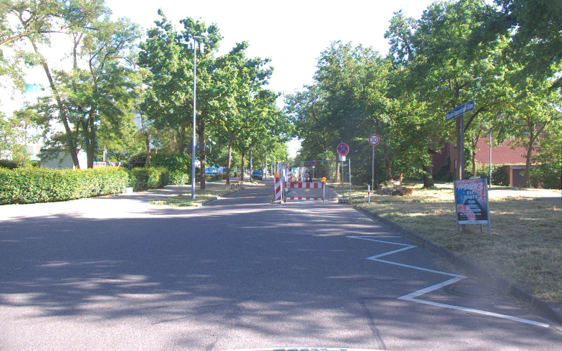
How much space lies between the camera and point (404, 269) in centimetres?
756

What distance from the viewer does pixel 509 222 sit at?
1194 centimetres

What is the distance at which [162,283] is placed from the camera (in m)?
6.71

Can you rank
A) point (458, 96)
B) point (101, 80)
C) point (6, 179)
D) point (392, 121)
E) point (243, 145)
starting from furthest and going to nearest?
point (243, 145), point (101, 80), point (392, 121), point (458, 96), point (6, 179)

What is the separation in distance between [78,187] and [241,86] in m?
12.8

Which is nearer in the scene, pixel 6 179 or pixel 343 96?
pixel 6 179

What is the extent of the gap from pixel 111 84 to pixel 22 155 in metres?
11.0

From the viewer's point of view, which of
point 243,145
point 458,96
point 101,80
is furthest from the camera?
point 243,145

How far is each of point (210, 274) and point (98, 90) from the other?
31651 millimetres

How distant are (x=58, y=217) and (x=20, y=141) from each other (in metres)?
14.2

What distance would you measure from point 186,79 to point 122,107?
40.9ft

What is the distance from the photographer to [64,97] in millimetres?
32373

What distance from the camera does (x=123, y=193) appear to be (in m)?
31.3

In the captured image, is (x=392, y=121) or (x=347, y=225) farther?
(x=392, y=121)

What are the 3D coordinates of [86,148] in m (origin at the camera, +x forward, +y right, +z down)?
(39.72, -16.71, -1.92)

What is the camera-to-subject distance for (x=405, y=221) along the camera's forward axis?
13.2m

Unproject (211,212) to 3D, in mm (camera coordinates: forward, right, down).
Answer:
(19265, -3022, 1533)

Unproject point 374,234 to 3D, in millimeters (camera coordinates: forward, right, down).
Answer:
(11789, 2218, 1461)

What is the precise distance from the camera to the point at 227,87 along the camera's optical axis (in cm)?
2979

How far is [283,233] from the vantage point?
11.8 meters

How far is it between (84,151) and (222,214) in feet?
88.5

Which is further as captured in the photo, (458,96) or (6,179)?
(458,96)

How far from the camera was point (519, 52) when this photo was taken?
12478 millimetres
